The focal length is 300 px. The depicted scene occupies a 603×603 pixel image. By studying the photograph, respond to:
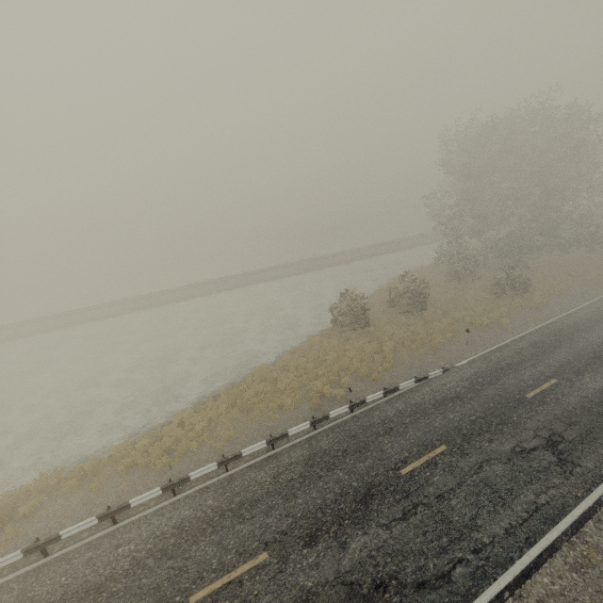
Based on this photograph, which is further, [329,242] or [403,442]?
[329,242]

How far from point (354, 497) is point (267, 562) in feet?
10.9

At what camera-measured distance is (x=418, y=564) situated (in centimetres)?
827

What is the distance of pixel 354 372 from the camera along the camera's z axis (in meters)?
17.7

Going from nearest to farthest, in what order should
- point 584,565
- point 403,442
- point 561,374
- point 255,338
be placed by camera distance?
point 584,565, point 403,442, point 561,374, point 255,338

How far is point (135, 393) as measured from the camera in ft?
64.4

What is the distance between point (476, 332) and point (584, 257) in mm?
22008

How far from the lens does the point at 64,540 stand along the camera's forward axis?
10.4 metres

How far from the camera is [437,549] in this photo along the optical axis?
28.0 feet

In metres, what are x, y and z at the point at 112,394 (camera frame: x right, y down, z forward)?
(-12.48, 6.13, 19.92)

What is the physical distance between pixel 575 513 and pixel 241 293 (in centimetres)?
3395

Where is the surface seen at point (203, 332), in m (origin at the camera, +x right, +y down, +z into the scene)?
(-9.10, 2.83, 27.88)

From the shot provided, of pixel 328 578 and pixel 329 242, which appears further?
pixel 329 242

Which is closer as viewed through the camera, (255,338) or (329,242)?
(255,338)

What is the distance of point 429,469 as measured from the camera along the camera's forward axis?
10867mm

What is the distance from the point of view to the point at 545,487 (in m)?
9.81

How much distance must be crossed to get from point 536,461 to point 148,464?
15299mm

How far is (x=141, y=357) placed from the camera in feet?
80.8

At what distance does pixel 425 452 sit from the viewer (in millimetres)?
11555

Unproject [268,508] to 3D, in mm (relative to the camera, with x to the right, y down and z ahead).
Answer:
(-1142, 7063, 10297)

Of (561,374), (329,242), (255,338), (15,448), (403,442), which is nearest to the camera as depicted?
(403,442)
